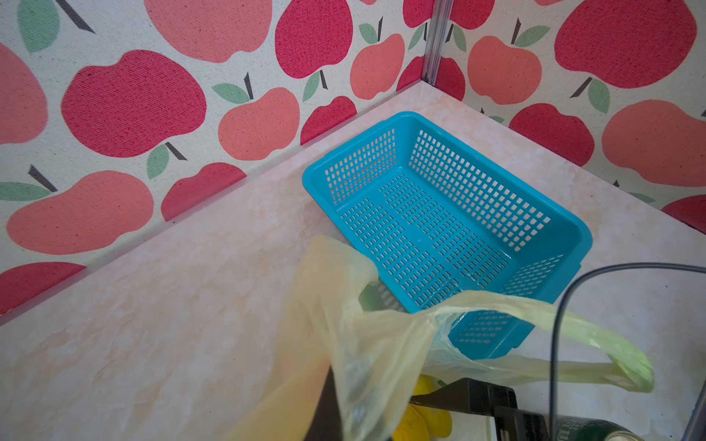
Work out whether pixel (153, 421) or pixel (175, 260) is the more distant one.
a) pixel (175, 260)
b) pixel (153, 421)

a) pixel (175, 260)

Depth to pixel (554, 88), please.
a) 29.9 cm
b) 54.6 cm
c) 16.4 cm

b) 54.6 cm

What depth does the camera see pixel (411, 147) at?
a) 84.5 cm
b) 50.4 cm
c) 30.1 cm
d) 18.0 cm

b) 50.4 cm

